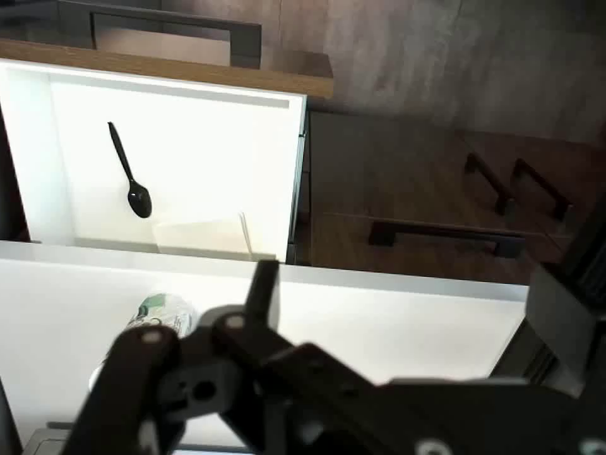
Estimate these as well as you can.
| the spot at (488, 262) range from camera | 81.6 centimeters |
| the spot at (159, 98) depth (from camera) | 58.9 centimeters |
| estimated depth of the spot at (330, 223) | 83.0 centimeters |
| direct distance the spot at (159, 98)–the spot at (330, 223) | 36.8 centimeters |
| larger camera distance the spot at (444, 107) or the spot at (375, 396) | The spot at (444, 107) |
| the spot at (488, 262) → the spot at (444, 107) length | 79.1 centimeters |
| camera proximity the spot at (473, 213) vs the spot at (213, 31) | The spot at (213, 31) |
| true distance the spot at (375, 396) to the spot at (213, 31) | 61.4 centimeters |
